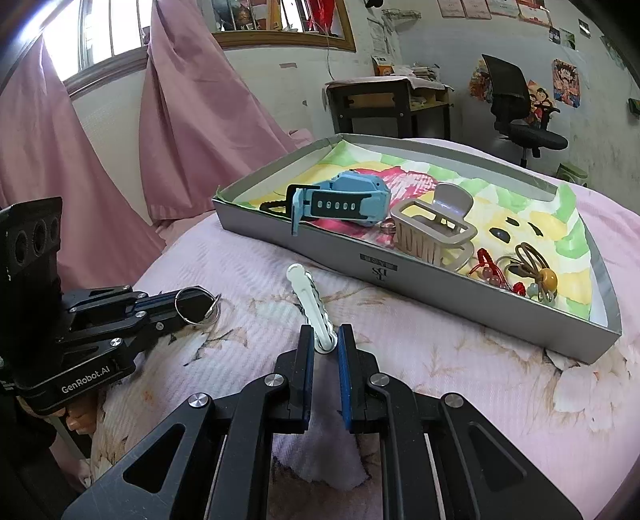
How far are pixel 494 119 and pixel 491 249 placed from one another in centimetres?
203.2

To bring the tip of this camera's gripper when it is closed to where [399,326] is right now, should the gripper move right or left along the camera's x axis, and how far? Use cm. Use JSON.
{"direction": "right", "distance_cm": 4.3}

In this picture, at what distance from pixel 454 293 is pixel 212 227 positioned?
0.753 ft

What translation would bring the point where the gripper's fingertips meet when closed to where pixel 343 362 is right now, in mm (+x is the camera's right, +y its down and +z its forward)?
(7, 0, -38)

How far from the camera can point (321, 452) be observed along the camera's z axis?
0.080 m

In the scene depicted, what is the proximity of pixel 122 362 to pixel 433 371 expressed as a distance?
0.523ft

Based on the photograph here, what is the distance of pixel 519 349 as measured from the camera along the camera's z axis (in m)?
0.108

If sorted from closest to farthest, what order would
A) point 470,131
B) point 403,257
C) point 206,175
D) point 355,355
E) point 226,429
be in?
1. point 226,429
2. point 355,355
3. point 403,257
4. point 206,175
5. point 470,131

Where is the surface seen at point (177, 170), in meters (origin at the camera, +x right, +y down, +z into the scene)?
(-0.374, -0.258, 0.518)

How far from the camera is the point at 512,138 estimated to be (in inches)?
42.03

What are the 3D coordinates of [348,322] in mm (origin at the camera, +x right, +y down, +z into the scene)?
(14, 29, 135)

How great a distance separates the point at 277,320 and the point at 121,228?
1.570ft

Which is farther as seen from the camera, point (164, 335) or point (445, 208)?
point (445, 208)

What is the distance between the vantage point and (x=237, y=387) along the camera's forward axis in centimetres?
10.4

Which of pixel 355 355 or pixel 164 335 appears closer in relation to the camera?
pixel 355 355

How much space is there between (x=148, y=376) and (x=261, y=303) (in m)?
0.084

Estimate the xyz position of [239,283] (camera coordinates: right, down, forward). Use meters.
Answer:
(-0.056, 0.009, 0.159)

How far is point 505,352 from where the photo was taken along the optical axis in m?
0.109

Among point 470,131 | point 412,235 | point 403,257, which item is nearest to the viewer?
point 403,257

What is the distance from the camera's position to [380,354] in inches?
4.72

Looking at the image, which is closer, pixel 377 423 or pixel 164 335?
pixel 377 423

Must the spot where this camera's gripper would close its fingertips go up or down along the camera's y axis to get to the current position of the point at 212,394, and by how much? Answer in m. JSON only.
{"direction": "down", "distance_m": 0.024}

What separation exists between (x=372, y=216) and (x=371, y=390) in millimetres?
133

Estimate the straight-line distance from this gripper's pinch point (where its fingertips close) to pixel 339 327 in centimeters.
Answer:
1.4

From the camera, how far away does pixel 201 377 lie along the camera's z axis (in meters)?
0.107

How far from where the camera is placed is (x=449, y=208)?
0.156 metres

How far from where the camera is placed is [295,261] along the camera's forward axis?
0.176 metres
